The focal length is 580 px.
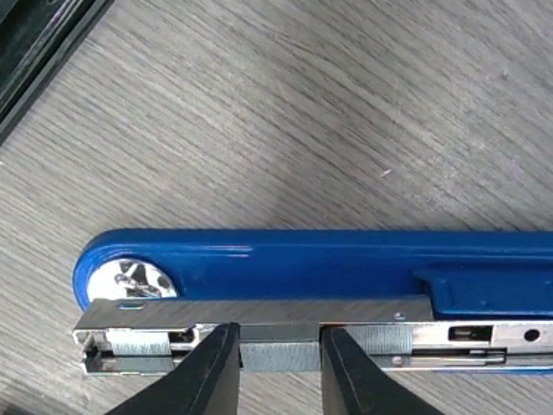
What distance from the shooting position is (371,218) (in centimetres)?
16.4

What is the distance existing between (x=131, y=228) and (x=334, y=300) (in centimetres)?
6.5

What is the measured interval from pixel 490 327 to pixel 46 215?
13.1 cm

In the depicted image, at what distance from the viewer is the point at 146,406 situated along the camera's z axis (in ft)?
0.29

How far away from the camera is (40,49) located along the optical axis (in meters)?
0.15

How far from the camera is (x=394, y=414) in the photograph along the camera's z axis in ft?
0.27

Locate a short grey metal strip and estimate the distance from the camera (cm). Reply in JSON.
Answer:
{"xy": [283, 352], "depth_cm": 15.1}

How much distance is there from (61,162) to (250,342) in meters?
0.07

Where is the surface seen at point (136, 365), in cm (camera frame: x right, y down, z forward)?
(-3.8, 4.3, 15.3)

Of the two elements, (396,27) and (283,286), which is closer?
(396,27)

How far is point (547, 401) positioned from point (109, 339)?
0.462 ft

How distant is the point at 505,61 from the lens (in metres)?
0.14

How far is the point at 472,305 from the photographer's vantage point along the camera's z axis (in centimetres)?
14.2

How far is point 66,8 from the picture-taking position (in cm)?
14.2

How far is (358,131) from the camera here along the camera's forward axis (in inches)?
6.09

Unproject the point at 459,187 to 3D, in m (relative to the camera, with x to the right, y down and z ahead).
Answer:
(0.050, -0.005, 0.158)

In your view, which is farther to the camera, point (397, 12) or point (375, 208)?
point (375, 208)
